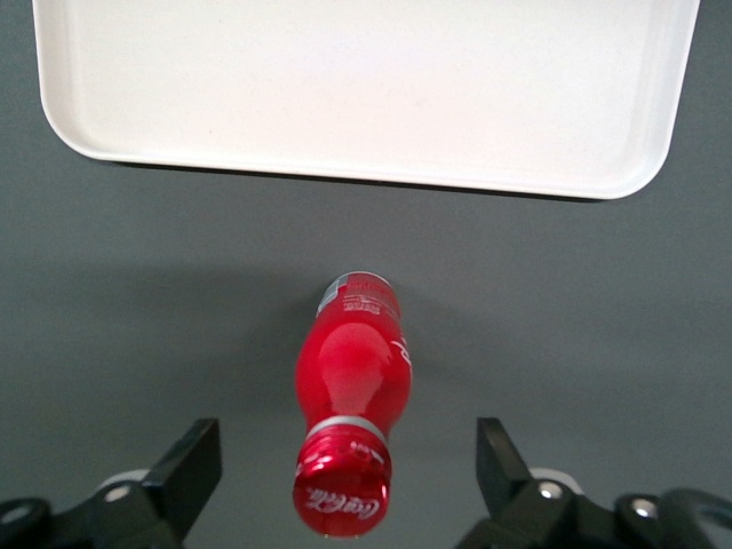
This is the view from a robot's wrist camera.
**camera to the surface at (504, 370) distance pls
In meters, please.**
It's about 0.305 m away.

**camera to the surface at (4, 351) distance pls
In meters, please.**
It's about 0.298 m away.

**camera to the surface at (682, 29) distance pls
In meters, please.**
It's about 0.263 m away.

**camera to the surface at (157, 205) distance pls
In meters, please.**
It's about 0.280 m away.

